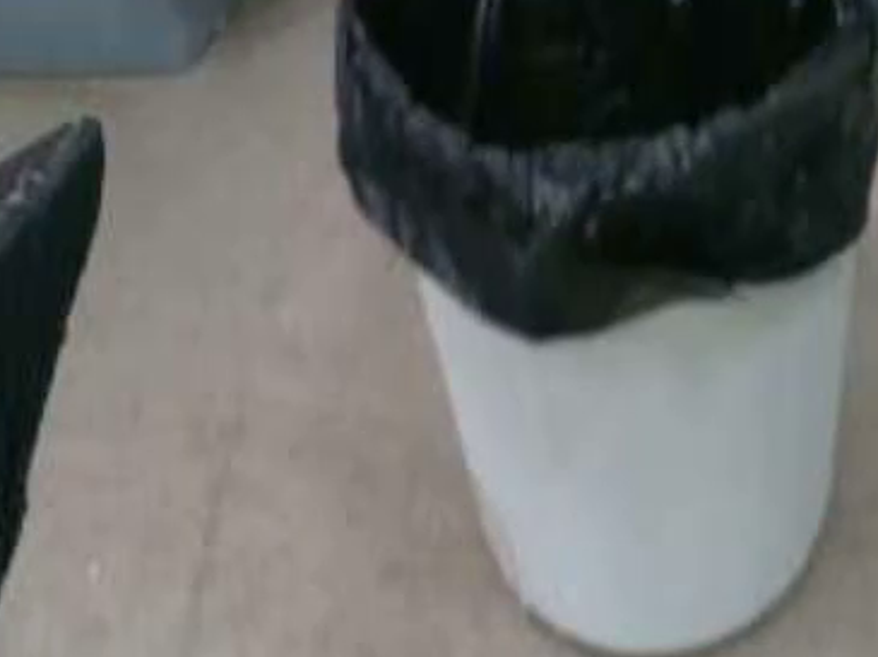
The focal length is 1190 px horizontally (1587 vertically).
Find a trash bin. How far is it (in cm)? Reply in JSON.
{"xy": [609, 51], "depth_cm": 64.4}
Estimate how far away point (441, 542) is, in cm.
66.1
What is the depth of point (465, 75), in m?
0.625
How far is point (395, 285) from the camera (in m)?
0.806
